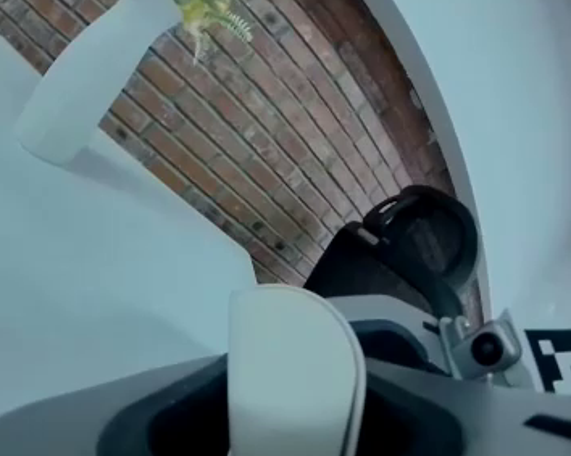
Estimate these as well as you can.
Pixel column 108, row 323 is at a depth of 170 mm.
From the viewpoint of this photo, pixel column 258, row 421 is 63 mm away.
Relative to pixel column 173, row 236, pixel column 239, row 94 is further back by 205 mm.
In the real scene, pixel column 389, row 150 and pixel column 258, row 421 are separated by 849 mm, point to point.
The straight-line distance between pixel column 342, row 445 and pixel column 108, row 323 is 200 mm.
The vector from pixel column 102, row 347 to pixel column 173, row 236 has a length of 237 mm.
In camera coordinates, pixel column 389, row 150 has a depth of 764 mm.
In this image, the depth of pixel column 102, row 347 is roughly 149 mm.
